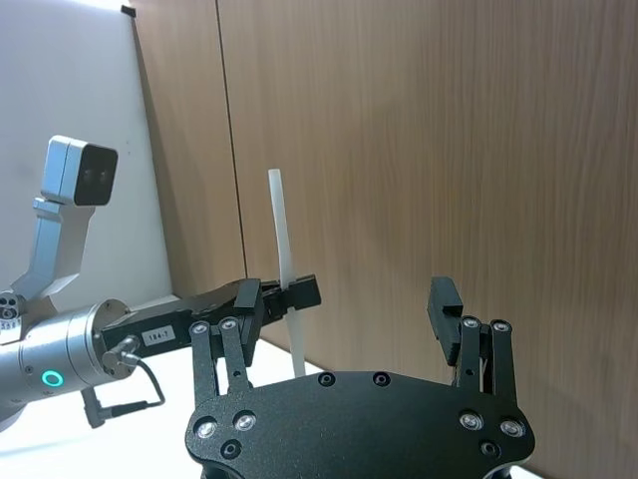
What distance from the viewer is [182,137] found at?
791 mm

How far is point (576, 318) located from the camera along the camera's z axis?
1.110 feet

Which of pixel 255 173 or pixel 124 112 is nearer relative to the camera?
pixel 255 173

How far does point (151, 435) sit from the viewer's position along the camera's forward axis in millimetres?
487

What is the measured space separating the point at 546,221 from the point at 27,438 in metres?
0.656

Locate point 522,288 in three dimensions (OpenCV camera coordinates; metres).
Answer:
(0.191, 0.047, 0.368)

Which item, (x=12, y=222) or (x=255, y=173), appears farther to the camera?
(x=12, y=222)

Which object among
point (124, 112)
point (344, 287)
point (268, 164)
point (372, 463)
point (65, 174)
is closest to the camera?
point (372, 463)

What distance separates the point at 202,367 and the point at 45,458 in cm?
48.4

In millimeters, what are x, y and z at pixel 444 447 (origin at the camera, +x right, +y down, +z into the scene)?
(31, 53, 98)

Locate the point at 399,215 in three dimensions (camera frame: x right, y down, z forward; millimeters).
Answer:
(91, -28, 456)

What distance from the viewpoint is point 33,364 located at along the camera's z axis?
252 millimetres

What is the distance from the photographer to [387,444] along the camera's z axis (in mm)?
100

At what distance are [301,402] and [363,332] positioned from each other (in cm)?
43.3

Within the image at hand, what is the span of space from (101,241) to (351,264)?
24.94 inches

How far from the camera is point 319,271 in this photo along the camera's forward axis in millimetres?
574

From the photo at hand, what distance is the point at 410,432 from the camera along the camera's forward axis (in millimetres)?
102

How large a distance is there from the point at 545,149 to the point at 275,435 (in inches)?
13.12

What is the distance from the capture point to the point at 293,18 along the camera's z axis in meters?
0.510

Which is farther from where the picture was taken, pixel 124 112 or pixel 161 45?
pixel 124 112

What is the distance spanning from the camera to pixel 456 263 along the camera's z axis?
1.362ft

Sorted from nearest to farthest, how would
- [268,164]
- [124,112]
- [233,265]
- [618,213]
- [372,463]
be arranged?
[372,463], [618,213], [268,164], [233,265], [124,112]

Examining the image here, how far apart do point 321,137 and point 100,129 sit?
58.1 centimetres
